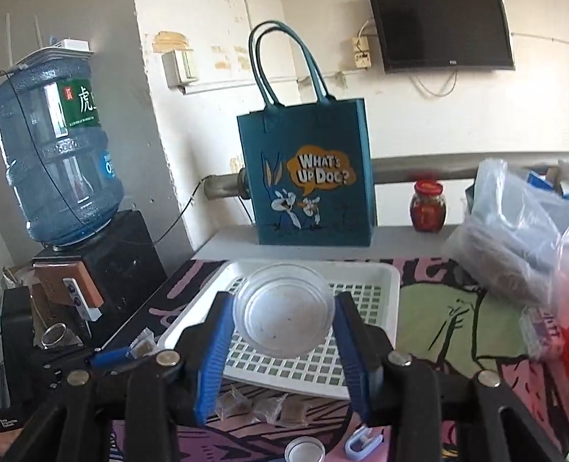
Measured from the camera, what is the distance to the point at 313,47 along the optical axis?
1460 millimetres

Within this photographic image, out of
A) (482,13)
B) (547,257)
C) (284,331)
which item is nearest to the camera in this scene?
(284,331)

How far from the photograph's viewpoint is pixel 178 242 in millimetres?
743

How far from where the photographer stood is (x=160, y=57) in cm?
59.5

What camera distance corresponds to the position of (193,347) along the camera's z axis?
0.082 meters

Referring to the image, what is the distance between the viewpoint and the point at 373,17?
4.204 feet

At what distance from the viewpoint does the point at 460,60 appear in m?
1.198

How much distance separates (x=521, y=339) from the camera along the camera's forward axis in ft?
0.992

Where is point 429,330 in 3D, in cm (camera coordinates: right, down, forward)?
(19.9, 13.9, 37.8)

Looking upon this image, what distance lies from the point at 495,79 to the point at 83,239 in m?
1.884

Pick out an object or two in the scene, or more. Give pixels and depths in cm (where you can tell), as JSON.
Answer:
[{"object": "clear round plastic lid", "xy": [285, 310]}, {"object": "blue bottle", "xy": [56, 151], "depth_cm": 44.9}, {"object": "small white cap", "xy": [304, 453], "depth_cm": 26.1}, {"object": "pale blue clip", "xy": [363, 442], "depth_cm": 25.1}]

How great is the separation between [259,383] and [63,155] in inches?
20.38

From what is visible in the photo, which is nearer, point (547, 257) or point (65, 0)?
point (547, 257)

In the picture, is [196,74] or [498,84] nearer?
[196,74]

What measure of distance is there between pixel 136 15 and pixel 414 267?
0.771 m

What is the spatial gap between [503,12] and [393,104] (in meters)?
0.859

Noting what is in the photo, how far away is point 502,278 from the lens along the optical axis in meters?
0.371

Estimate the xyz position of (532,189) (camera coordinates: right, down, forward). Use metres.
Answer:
(0.354, -0.055, 0.333)
